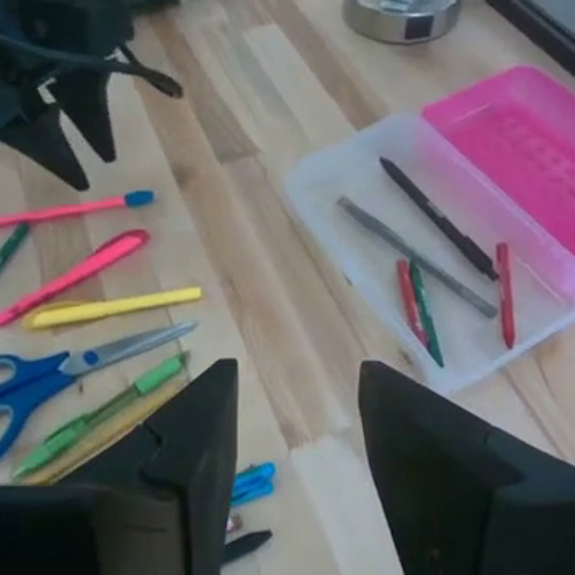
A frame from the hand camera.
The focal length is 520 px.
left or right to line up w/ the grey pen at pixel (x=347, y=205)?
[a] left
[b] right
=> [b] right
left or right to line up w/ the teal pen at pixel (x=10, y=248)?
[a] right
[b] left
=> [b] left
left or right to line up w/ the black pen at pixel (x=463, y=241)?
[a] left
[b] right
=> [b] right
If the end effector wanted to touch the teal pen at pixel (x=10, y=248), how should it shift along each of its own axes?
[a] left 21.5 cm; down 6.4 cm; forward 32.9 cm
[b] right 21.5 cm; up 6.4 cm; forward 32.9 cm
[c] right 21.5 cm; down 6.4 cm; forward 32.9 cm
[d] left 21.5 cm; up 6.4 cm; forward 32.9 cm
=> [a] left 21.5 cm; down 6.4 cm; forward 32.9 cm
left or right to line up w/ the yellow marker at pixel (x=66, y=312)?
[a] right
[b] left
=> [b] left
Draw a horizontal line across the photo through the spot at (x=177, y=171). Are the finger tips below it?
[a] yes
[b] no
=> [a] yes
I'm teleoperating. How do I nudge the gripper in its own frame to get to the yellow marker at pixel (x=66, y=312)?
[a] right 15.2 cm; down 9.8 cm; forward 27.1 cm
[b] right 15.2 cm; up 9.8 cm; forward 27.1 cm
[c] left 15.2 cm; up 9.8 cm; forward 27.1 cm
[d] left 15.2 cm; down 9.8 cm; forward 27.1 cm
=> [d] left 15.2 cm; down 9.8 cm; forward 27.1 cm
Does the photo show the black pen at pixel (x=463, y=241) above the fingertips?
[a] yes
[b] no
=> [a] yes
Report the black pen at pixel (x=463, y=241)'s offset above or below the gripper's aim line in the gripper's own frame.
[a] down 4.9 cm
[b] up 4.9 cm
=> [a] down 4.9 cm
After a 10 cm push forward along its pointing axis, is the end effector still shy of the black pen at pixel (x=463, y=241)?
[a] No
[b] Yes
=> [b] Yes
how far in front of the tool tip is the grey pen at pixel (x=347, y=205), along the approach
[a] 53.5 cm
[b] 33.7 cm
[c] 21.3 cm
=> [b] 33.7 cm
